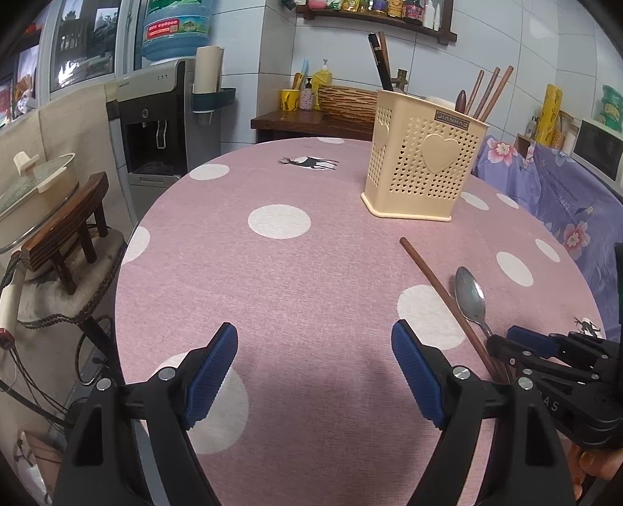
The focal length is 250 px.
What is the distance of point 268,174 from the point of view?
1.214 feet

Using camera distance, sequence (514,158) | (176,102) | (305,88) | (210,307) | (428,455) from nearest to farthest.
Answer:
1. (428,455)
2. (210,307)
3. (176,102)
4. (514,158)
5. (305,88)

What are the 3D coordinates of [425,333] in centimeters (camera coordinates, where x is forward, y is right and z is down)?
(17.1, 9.0, 6.3)

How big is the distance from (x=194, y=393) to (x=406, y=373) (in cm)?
8.5

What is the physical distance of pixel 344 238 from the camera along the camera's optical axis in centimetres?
25.8

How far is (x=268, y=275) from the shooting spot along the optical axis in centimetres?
20.6

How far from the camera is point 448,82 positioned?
33.85 inches

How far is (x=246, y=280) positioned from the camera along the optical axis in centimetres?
19.9

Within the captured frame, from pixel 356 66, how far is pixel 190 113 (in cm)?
81.3

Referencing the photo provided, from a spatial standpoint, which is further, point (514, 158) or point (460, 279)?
point (514, 158)

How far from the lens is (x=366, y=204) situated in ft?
1.045

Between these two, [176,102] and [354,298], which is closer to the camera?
[354,298]

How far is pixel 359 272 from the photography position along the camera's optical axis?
0.219 m

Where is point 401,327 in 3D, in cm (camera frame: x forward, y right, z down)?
(10.5, 4.2, 3.4)

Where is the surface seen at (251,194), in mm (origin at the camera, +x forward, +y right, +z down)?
(314, -80, -78)

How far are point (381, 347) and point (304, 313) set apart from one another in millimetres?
62

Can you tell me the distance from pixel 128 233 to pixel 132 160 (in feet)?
1.054

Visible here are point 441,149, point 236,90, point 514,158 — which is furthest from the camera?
point 236,90

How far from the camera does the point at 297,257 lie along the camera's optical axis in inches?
8.94

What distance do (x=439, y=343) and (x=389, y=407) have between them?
0.226 ft

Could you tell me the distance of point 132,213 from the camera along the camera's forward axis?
0.852 m

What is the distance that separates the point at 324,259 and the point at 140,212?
39.25 inches

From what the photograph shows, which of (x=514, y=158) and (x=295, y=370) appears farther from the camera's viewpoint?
(x=514, y=158)
